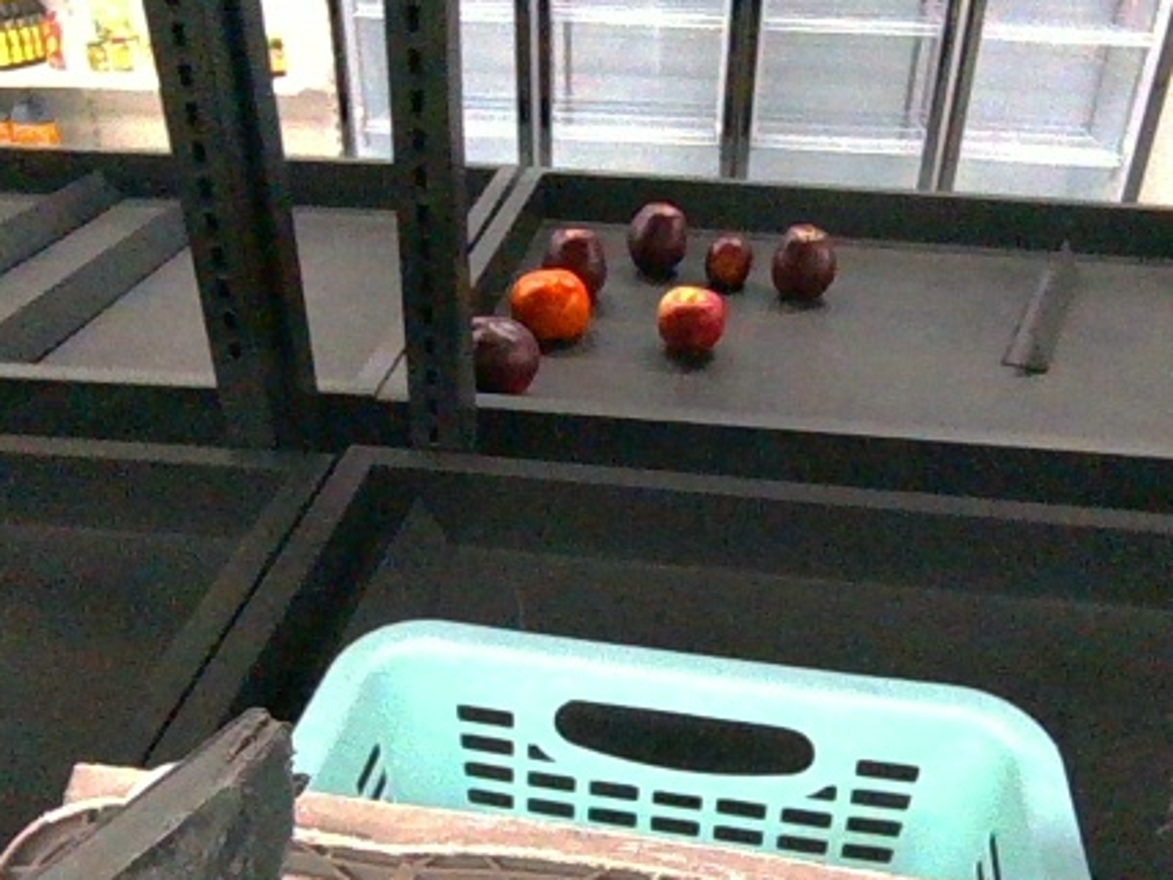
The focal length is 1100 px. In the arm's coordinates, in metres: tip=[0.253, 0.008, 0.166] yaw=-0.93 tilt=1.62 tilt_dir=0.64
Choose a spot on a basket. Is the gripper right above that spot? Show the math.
Basket: pixel (660, 698)
Going straight down, the gripper lands: below the picture
Error right in the picture ~ 0.011 m
Error up in the picture ~ 0.300 m
Picture right, in the arm's axes = (cos(yaw), sin(yaw)) = (cos(-0.93), sin(-0.93)) = (0.598, -0.802)
Picture up, in the arm's axes = (-sin(yaw), cos(yaw)) = (0.802, 0.598)
Move = error right * picture right + error up * picture up = 0.011 * (0.598, -0.802) + 0.300 * (0.802, 0.598) = (0.247, 0.171) m
New position = tip + move = (0.253, 0.008) + (0.247, 0.171) = (0.500, 0.179) m
Length of the move = sqrt(0.247**2 + 0.171**2) = 0.300 m
Lined up (within 0.02 m)? 0.300 >= 0.02, so no
